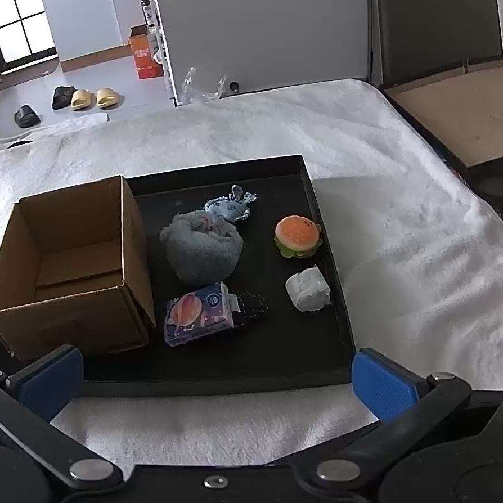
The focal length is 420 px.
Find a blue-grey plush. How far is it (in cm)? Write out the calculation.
Position in the image: (203, 246)
Edge pixels: (169, 263), (236, 229)
Apparent size = sqrt((236 - 169)^2 + (263 - 229)^2) = 75 px
True size: about 8.1 cm
Depth = focal length * true size / apparent size = 420 * 8.1 / 75 = 45.4 cm
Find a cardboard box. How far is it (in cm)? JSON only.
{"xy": [147, 68], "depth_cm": 212.1}
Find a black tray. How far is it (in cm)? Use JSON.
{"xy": [290, 350], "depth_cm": 39.2}
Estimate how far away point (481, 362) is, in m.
0.342
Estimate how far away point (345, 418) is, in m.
0.333
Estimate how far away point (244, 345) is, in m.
0.403
